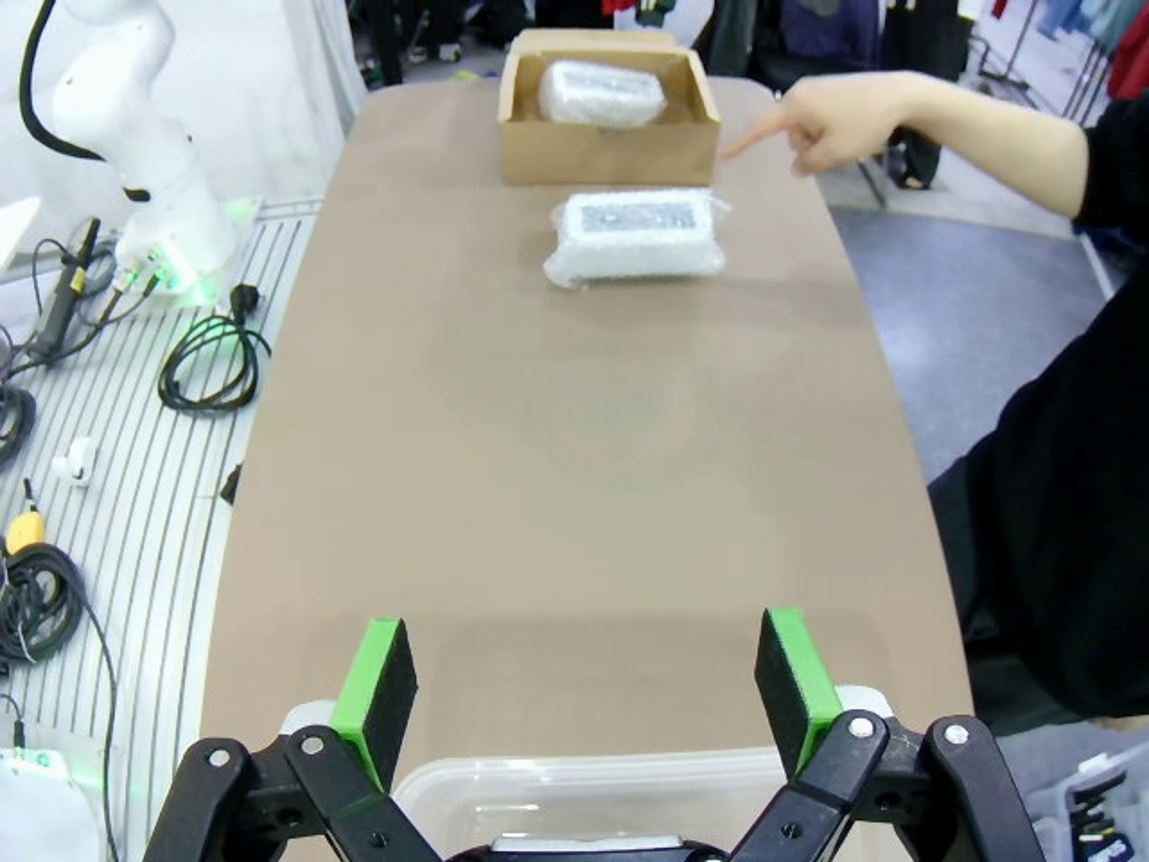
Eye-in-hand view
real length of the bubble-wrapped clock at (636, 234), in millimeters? My estimate is 151 millimeters.
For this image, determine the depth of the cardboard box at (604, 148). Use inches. It's about 26.3 inches away.
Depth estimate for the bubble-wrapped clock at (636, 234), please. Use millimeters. The depth is 589 millimeters.
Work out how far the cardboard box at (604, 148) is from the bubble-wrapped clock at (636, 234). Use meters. Close to 0.154 meters.
